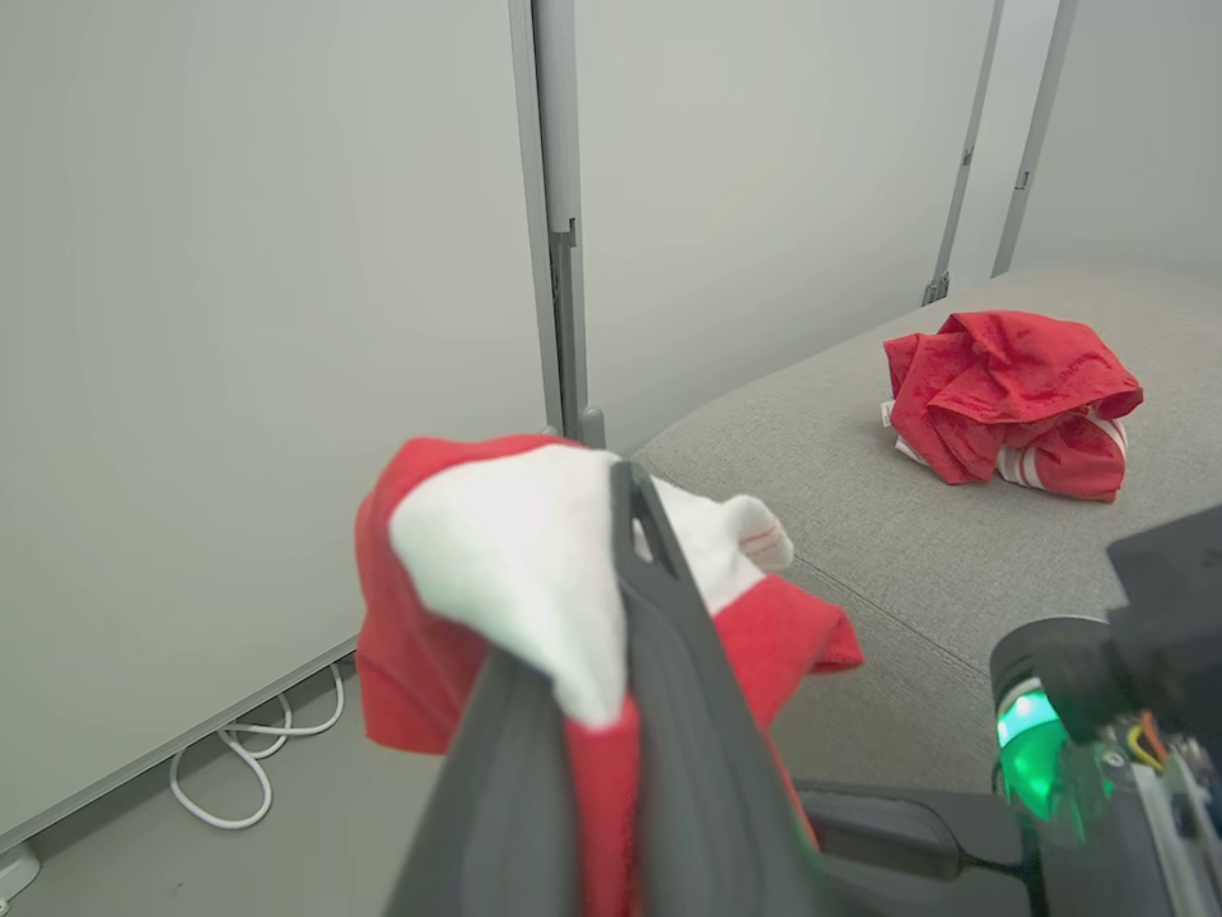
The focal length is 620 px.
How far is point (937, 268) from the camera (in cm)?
144.9
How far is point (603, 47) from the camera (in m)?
0.67
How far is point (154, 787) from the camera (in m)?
0.65
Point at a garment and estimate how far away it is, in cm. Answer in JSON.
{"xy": [1013, 386], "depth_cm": 43.7}
